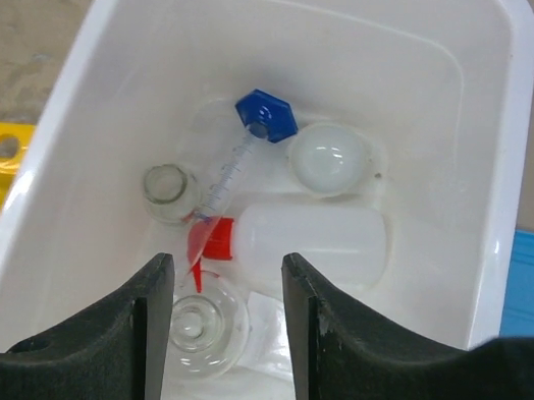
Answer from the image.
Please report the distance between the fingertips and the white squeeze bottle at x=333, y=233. Roughly 8 in.
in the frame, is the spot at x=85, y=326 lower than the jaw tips Yes.
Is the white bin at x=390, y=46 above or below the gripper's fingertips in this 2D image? Above.
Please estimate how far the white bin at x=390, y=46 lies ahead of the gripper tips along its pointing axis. Roughly 7 in.
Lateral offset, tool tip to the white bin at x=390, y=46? Right: 4 in.
